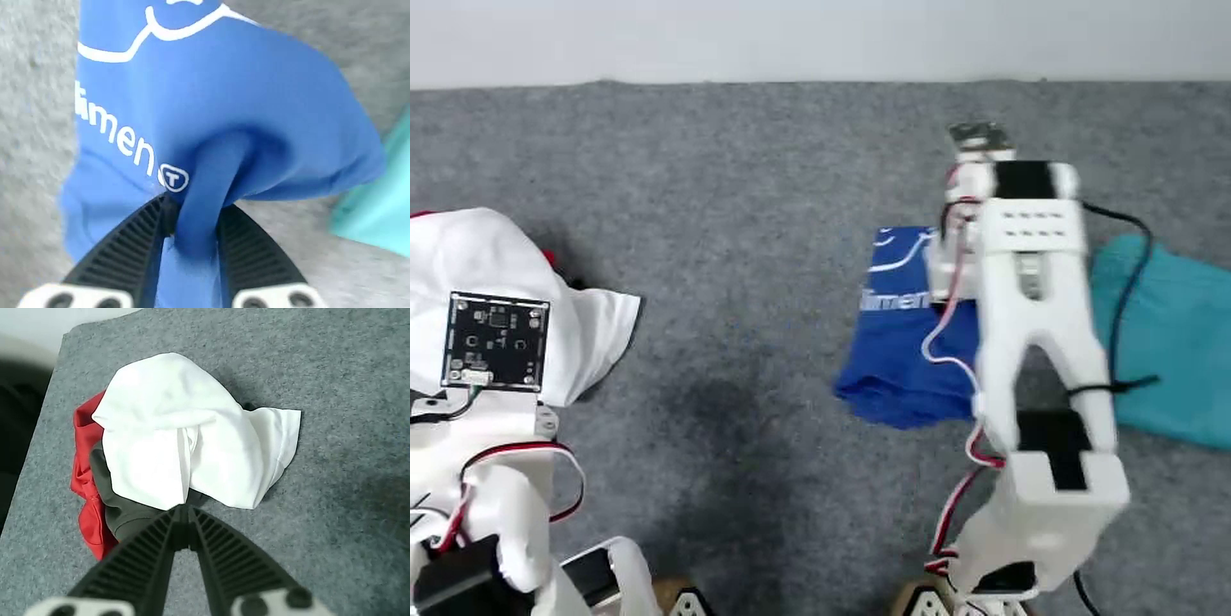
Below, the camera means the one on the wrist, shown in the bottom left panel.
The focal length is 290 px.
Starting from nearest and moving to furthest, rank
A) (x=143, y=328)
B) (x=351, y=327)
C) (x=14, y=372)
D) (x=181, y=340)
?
(x=351, y=327)
(x=181, y=340)
(x=143, y=328)
(x=14, y=372)

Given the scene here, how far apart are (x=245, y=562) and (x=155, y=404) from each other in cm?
19.9

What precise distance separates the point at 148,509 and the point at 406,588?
0.226 meters

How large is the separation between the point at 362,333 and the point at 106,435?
30.1cm

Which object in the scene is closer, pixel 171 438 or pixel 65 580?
pixel 171 438

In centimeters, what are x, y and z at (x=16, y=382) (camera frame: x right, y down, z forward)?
(-47.2, -20.2, 73.2)

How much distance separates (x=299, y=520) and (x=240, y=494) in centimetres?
6.5

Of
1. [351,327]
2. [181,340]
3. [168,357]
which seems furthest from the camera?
[181,340]

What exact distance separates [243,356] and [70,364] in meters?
0.335

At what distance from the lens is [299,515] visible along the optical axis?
28.0 cm

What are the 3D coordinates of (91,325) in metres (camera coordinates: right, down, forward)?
(-0.212, -0.259, 0.550)

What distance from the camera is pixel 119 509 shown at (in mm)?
280

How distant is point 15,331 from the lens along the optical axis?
1.942 ft

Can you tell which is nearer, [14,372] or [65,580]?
[65,580]

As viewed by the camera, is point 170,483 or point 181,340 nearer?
point 170,483

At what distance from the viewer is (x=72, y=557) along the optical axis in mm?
369

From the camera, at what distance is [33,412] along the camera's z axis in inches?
22.25

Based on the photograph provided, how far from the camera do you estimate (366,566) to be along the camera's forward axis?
0.802 ft

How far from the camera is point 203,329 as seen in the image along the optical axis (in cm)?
42.8

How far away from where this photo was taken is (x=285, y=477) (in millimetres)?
299

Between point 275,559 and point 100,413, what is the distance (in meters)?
0.212

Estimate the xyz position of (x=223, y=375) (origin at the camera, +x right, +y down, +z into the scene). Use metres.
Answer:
(0.026, -0.114, 0.381)

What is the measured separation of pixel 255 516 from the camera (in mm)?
296
